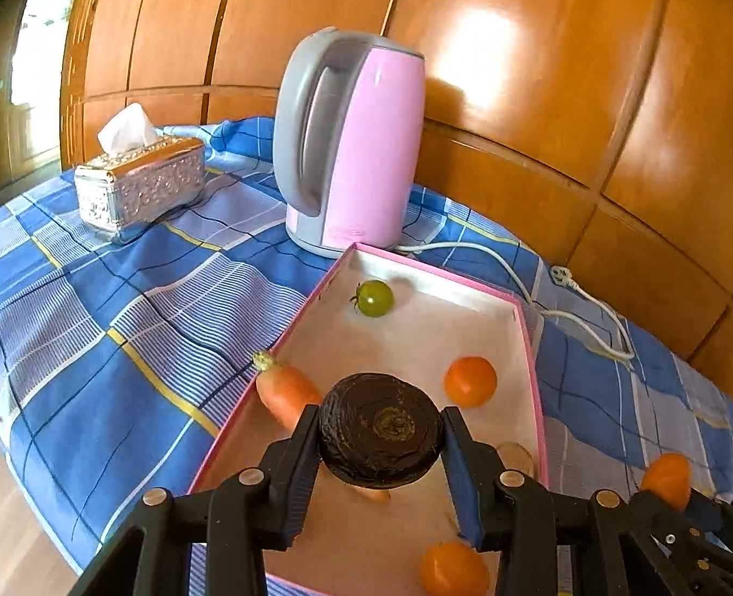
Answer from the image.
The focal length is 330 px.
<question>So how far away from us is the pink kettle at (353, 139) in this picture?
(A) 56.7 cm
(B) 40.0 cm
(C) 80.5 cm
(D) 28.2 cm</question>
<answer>D</answer>
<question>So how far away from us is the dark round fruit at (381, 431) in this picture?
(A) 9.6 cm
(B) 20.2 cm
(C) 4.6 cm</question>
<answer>A</answer>
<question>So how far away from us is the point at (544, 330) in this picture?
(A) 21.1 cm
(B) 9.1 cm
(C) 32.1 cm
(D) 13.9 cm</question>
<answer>C</answer>
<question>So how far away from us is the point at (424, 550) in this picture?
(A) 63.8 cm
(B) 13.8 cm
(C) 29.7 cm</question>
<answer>B</answer>
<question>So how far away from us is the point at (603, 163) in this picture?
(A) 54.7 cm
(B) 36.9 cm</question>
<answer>B</answer>
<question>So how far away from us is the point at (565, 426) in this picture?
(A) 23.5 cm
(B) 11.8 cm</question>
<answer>A</answer>
